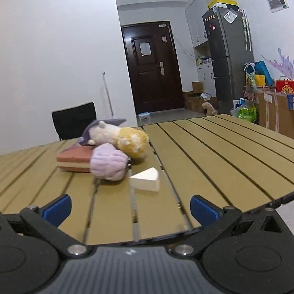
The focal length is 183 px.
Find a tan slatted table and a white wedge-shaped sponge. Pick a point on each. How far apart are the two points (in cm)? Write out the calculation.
Tan slatted table: at (229, 153), depth: about 32.5 cm
White wedge-shaped sponge: at (145, 179), depth: about 25.6 cm
Gap across the image: about 17.8 cm
Depth gap = 32.5 - 25.6 = 6.9 cm
Distance = sqrt(gap across the image^2 + depth gap^2) = sqrt(17.8^2 + 6.9^2) = 19.1 cm
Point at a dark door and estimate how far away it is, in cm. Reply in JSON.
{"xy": [152, 67], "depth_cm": 370.9}
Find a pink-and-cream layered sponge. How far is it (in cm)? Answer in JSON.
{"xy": [73, 161], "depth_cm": 35.5}
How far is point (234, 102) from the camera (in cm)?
220.4
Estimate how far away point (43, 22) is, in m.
1.427
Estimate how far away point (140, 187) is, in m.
0.267
